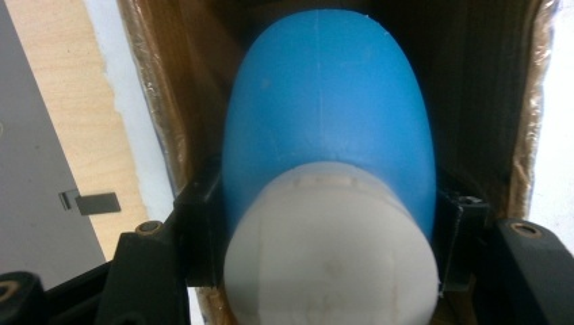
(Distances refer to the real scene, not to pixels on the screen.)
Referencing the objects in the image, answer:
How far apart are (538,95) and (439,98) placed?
0.165ft

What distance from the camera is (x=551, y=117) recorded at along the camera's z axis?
0.225 meters

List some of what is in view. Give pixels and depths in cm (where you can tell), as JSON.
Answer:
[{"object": "rounded blue bottle", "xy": [328, 127]}, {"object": "open cardboard box", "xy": [156, 102], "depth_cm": 7.6}]

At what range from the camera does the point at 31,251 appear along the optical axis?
1.124 m

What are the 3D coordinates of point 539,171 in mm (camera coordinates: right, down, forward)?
(206, 7, 238)

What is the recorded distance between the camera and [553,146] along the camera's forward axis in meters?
0.232

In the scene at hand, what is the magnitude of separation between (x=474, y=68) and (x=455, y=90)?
0.045ft

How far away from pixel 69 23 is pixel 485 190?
313 mm

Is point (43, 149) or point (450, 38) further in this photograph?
point (43, 149)

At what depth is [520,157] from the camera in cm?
7.6

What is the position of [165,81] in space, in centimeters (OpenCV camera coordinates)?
(-3.2, -2.1, 7.7)

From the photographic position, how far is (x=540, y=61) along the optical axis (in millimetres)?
69

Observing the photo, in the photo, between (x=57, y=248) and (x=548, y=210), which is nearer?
(x=548, y=210)

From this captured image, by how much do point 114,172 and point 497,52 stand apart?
310 millimetres

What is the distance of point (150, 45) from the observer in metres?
0.072

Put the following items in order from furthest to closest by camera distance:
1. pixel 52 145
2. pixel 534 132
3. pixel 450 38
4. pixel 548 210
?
1. pixel 52 145
2. pixel 548 210
3. pixel 450 38
4. pixel 534 132

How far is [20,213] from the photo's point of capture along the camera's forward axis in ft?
3.567

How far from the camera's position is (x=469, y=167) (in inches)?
3.39
